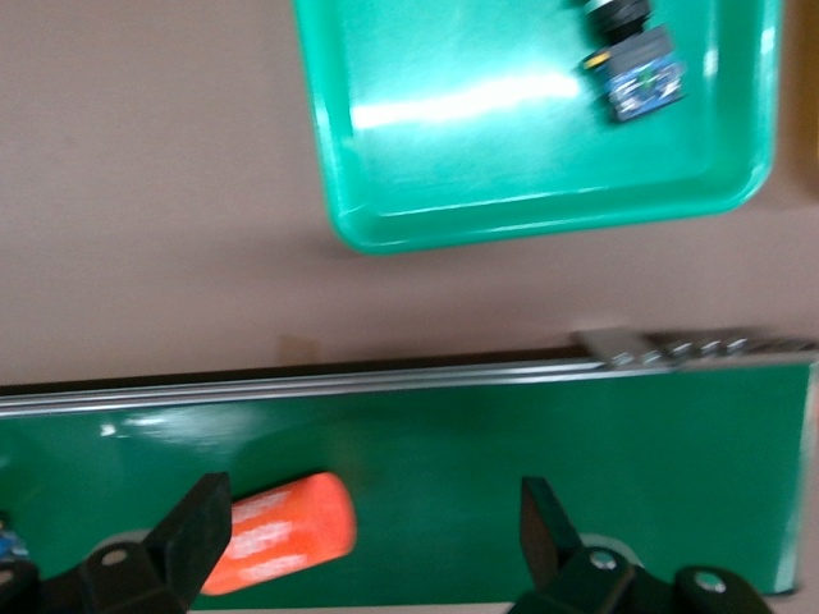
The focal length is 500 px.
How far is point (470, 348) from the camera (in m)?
0.34
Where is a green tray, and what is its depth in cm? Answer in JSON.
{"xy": [538, 192], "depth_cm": 30.8}
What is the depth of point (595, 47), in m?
0.28
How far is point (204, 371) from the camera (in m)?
0.35
